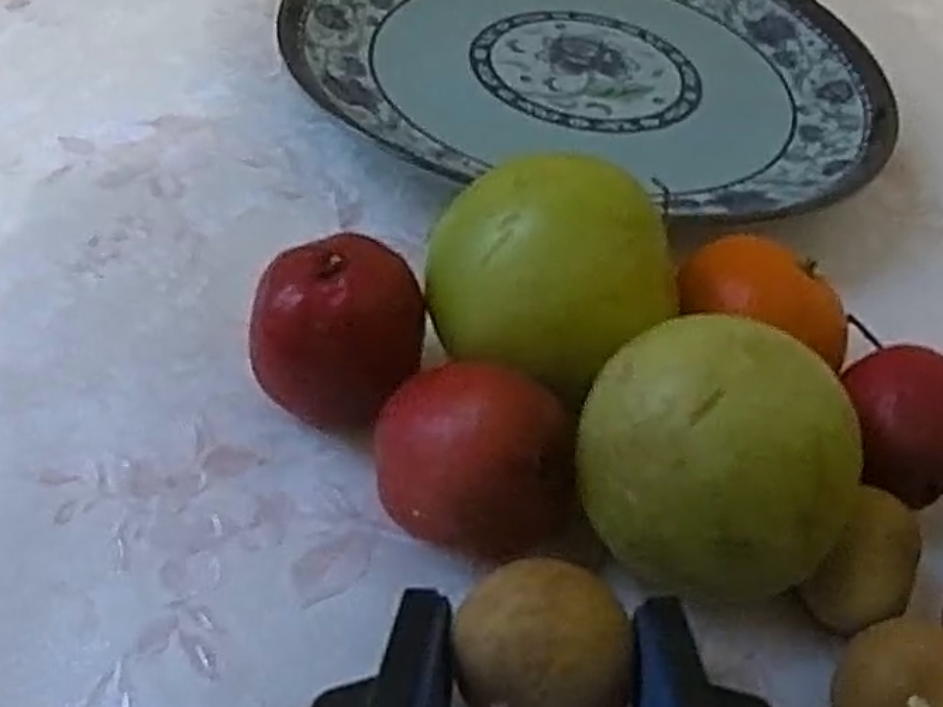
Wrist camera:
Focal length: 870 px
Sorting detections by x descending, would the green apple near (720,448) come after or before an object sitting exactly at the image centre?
Before.
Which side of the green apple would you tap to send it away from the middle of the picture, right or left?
Left.
